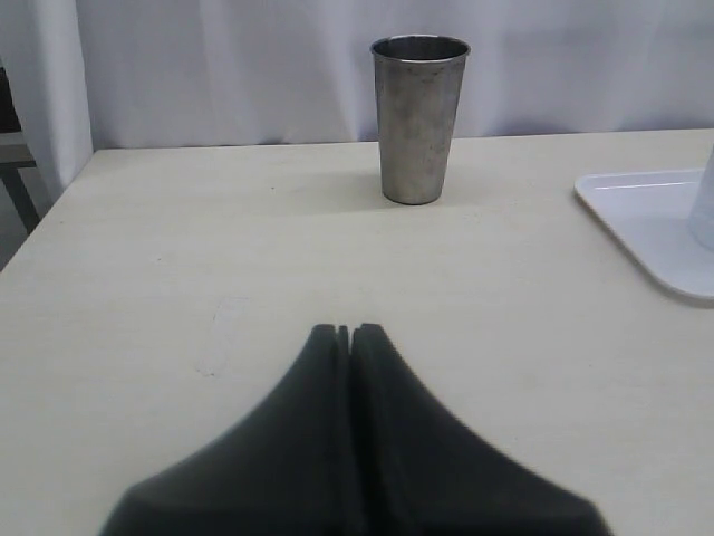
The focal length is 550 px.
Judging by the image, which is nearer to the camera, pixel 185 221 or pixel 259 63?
pixel 185 221

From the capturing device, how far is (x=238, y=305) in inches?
16.31

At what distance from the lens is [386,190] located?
1.815ft

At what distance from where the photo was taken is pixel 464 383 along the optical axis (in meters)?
0.347

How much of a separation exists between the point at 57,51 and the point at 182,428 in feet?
1.408

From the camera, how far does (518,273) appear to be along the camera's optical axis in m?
0.444

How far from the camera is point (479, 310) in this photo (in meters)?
0.406

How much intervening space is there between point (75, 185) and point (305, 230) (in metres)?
0.267

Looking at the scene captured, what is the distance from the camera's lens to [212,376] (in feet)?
1.164

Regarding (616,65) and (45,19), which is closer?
(45,19)

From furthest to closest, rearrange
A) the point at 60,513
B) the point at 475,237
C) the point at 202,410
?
the point at 475,237
the point at 202,410
the point at 60,513

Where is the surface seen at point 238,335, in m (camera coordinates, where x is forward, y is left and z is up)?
(0.387, 0.082, -0.065)

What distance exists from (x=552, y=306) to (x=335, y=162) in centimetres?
30.9

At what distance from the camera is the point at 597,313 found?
0.402 m

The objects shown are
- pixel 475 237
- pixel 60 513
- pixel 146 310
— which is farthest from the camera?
pixel 475 237

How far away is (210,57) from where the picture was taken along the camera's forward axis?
608 mm

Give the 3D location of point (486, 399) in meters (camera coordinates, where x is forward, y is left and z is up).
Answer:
(0.337, -0.081, -0.095)

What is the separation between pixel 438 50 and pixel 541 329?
0.935 feet

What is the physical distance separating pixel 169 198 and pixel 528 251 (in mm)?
353

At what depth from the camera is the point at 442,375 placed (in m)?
0.353

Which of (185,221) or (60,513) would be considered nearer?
(60,513)

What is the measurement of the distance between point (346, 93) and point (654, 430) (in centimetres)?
46.9

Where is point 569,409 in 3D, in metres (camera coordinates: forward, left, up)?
(0.330, -0.128, -0.099)
